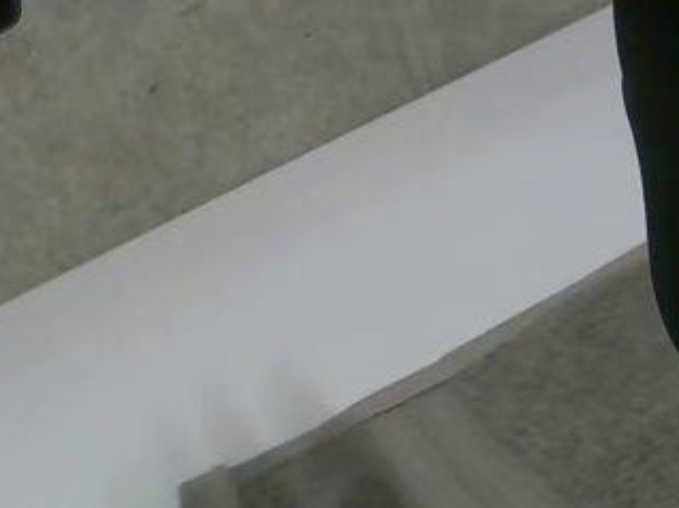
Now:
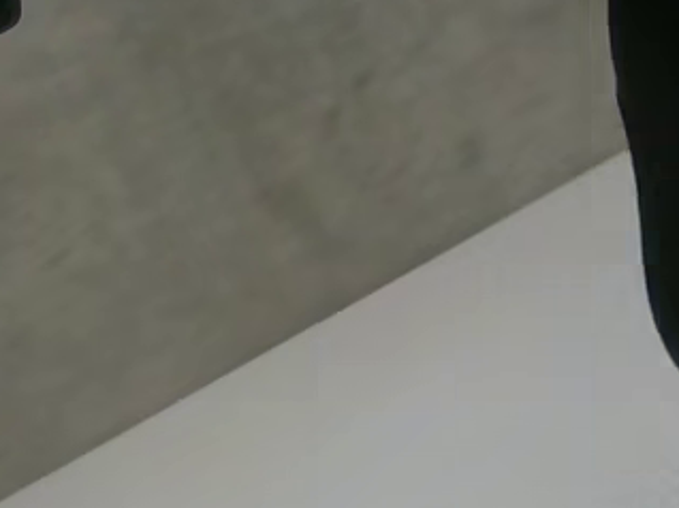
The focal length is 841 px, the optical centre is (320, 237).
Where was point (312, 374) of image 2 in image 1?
[443, 123]
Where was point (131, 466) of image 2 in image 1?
[268, 200]
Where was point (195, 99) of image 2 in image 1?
out of view
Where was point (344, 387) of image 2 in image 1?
[477, 130]
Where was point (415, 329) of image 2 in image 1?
[548, 82]
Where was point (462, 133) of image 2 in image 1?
out of view
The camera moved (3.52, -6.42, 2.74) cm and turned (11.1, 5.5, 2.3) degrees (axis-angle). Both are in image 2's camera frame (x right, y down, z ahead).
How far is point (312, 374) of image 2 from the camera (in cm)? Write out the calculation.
In image 1: (443, 123)
Lens distortion: small
With the camera's turn undone = (443, 123) rotated by (-11.1, -5.5, -2.3) degrees = (359, 284)
Disparity in y = 284 - 374 = -90 px
Pixels from centre = 284 - 237 = 47 px
Depth = (focal length * move down - pixels from centre * move ahead) / disparity = (841 * (-6.42) - 47 * 2.74) / (-90) = (-5399.22 - 128.78) / (-90) = -5528 / (-90) = 61.4 cm
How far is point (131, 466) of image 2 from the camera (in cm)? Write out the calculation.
In image 1: (268, 200)
Lens distortion: small
With the camera's turn undone = (268, 200) rotated by (-11.1, -5.5, -2.3) degrees = (187, 368)
Disparity in y = 368 - 466 = -98 px
Pixels from centre = 368 - 237 = 131 px
Depth = (focal length * move down - pixels from centre * move ahead) / disparity = (841 * (-6.42) - 131 * 2.74) / (-98) = (-5399.22 - 358.94) / (-98) = -5758.16 / (-98) = 58.8 cm
